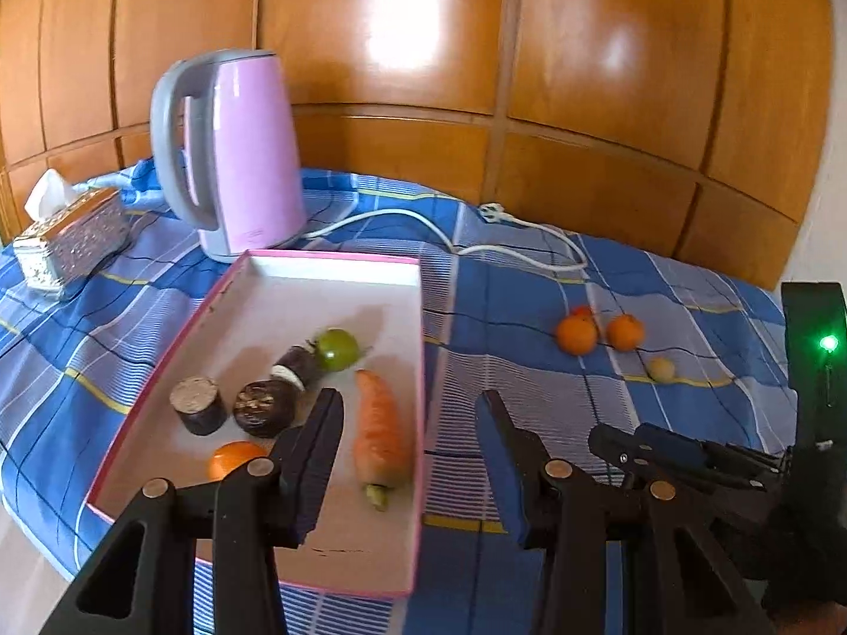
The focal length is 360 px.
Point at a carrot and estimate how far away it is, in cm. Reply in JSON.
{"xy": [382, 454], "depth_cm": 18.1}
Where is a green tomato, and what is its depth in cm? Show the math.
Location: (336, 347)
Endpoints: (327, 329), (346, 367)
Span in the image = √((346 - 327)² + (367 - 329)²) = 42 px
Real span ≈ 3.0 cm
Depth = focal length · real span / span in the image = 360 · 3.0 / 42 = 25.7 cm
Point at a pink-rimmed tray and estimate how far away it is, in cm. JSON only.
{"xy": [274, 299], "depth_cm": 33.8}
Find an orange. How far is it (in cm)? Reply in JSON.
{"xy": [576, 334], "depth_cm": 30.6}
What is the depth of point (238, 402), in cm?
21.1
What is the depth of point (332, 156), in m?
0.541
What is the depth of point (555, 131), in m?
0.478
